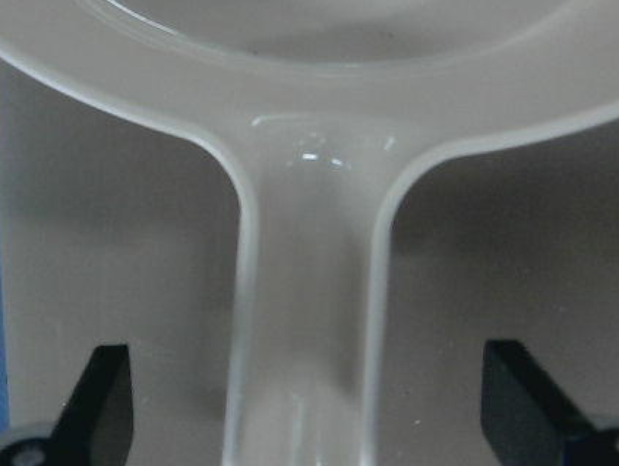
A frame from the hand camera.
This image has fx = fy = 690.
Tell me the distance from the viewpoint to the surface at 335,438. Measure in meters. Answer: 0.157 meters.
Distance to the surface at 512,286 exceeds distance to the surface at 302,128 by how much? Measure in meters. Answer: 0.062 meters.
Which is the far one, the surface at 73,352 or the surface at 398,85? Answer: The surface at 73,352.
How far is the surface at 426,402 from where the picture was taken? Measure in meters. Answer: 0.227 meters.
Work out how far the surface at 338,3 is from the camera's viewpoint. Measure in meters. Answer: 0.185 meters.
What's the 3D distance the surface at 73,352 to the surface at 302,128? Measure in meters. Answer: 0.116 meters.
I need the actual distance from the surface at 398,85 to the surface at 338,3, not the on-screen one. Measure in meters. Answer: 0.030 meters.
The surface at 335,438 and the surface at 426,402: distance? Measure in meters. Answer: 0.077 meters.
